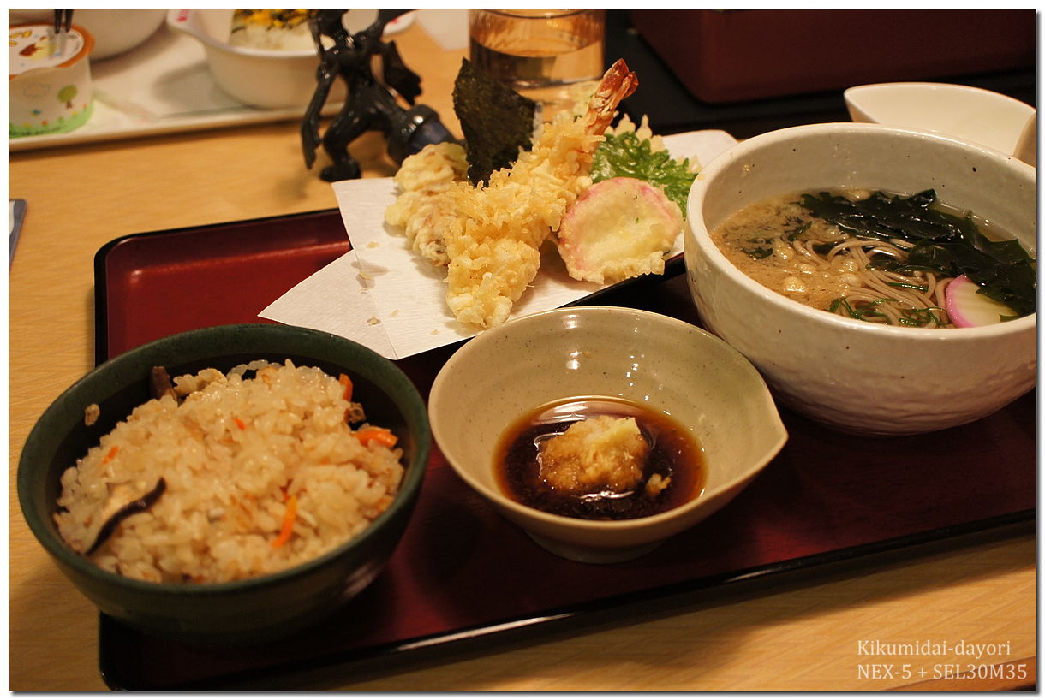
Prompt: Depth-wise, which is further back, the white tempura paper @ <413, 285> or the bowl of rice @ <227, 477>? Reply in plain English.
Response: Of the pair the white tempura paper @ <413, 285> and the bowl of rice @ <227, 477>, the one farther out is the white tempura paper.

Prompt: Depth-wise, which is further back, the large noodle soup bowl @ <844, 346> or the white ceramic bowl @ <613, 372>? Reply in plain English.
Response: Of the pair the large noodle soup bowl @ <844, 346> and the white ceramic bowl @ <613, 372>, the one farther out is the white ceramic bowl.

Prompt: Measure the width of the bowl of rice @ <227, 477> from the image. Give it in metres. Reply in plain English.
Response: The bowl of rice @ <227, 477> is approximately 0.121 metres in width.

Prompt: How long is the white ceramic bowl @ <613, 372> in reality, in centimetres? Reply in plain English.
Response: The actual length of the white ceramic bowl @ <613, 372> is close to 12.3 centimetres.

